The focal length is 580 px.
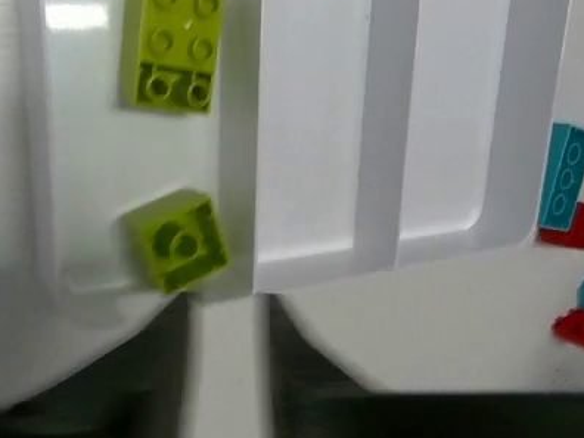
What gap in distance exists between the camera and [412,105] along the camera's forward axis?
31.0 centimetres

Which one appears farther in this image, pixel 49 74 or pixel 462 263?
pixel 462 263

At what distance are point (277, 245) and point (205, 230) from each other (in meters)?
0.057

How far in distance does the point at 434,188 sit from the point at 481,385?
16.4 cm

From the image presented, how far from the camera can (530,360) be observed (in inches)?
17.30

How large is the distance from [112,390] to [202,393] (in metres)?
0.205

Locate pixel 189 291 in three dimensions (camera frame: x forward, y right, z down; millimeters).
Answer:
(244, -44, 31)

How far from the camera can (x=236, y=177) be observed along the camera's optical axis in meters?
0.249

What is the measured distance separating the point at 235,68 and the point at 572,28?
9.79 inches

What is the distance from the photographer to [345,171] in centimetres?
29.4

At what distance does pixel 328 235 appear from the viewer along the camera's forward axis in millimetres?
297

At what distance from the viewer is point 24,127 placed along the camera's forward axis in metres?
0.204

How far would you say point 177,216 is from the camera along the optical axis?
0.225m

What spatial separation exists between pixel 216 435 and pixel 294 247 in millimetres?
104

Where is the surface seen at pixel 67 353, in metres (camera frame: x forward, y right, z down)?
(0.233, -0.094, 0.056)

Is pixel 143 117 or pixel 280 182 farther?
pixel 280 182

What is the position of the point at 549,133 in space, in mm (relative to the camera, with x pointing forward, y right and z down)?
(325, 138, -46)

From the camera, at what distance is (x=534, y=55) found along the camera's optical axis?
0.327m

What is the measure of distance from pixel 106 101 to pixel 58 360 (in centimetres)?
10.8

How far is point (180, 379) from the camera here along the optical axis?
0.416 feet

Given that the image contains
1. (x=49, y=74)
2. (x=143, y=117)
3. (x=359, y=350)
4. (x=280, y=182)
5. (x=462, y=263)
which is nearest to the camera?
(x=49, y=74)

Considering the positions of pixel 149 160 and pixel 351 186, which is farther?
pixel 351 186

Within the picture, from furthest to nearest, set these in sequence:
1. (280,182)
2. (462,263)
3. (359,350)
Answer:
(462,263), (359,350), (280,182)
